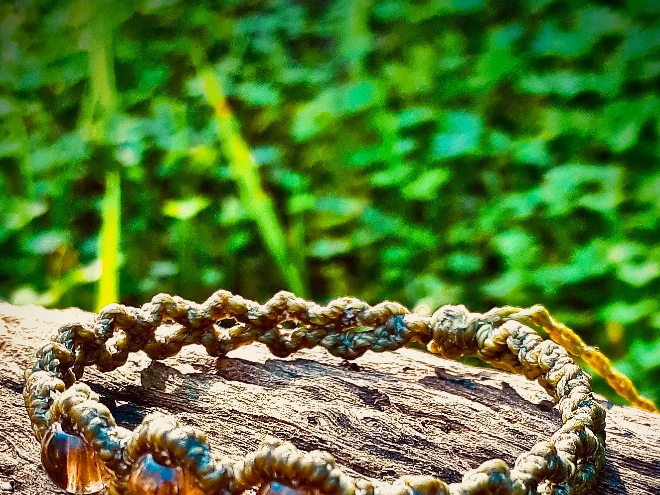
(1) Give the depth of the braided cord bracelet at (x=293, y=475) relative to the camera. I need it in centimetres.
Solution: Maybe 14 centimetres.
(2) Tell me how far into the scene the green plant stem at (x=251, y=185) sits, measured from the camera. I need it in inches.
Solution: That's 11 inches.
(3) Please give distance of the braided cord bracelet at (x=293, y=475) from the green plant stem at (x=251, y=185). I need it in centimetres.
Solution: Estimated: 15 centimetres.
